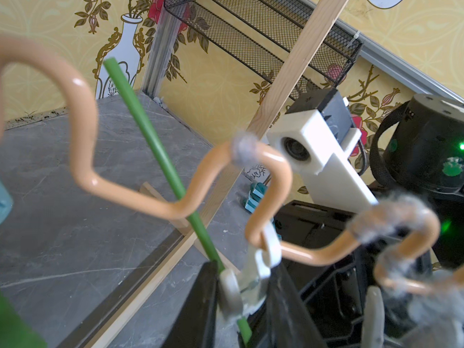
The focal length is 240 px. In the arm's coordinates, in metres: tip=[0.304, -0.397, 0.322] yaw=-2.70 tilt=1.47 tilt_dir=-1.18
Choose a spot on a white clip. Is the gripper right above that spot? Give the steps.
White clip: at (260, 265)
Where the gripper would land: (238, 274)
Offset right in the picture ≈ 0.001 m
Offset up in the picture ≈ -0.004 m
Picture right, in the arm's axes = (cos(yaw), sin(yaw)) = (cos(-2.70), sin(-2.70)) = (-0.904, -0.427)
Picture up, in the arm's axes = (-sin(yaw), cos(yaw)) = (0.427, -0.904)
Move = offset right × picture right + offset up × picture up = 0.001 × (-0.904, -0.427) + (-0.004) × (0.427, -0.904) = (-0.003, 0.003) m
Target = tip + move = (0.304, -0.397) + (-0.003, 0.003) = (0.301, -0.394) m
Distance to move = √((-0.003)² + 0.003²) = 0.004 m
Lined up (within 0.02 m)? 0.004 < 0.02, so yes
